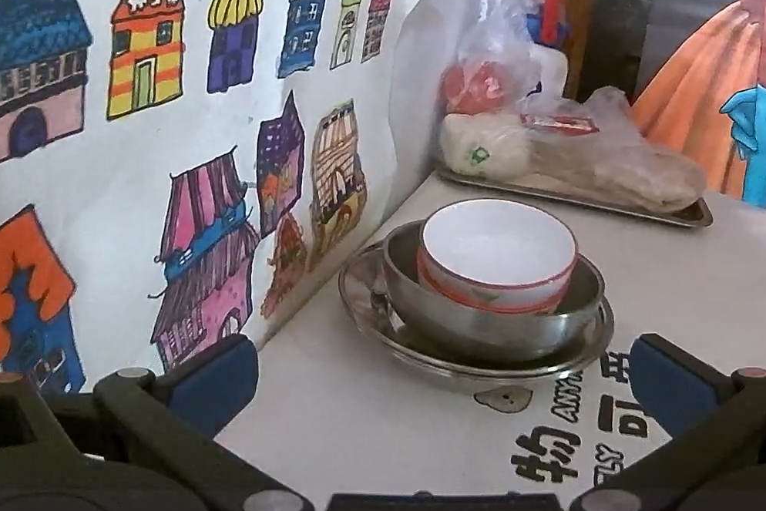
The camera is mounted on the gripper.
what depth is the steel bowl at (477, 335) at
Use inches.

10.9 inches

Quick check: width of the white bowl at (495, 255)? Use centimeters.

8.3 centimeters

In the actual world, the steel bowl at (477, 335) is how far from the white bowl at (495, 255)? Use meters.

0.050 meters

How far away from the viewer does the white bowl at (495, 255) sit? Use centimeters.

30.9 centimeters

